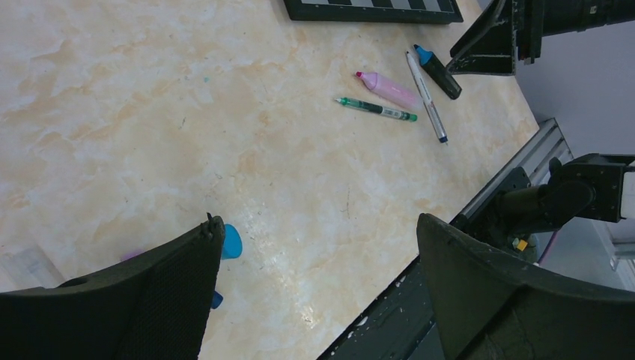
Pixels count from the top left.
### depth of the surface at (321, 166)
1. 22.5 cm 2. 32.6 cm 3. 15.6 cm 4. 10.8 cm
2

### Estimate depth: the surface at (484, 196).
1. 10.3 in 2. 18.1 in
2

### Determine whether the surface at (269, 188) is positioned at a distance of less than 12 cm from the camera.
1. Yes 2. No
2

